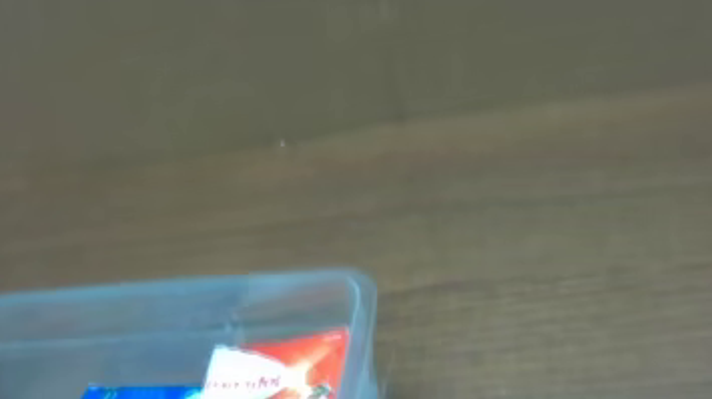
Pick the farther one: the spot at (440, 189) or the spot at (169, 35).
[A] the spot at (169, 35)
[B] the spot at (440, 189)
A

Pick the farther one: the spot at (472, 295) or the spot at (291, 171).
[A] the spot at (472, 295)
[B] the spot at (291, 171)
B

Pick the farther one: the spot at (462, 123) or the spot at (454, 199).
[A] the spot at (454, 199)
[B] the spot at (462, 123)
B

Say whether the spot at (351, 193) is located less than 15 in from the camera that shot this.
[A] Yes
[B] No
B

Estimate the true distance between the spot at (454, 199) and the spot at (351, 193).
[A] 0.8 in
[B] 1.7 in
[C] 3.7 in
C

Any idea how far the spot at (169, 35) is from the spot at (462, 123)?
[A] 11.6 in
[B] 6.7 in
A

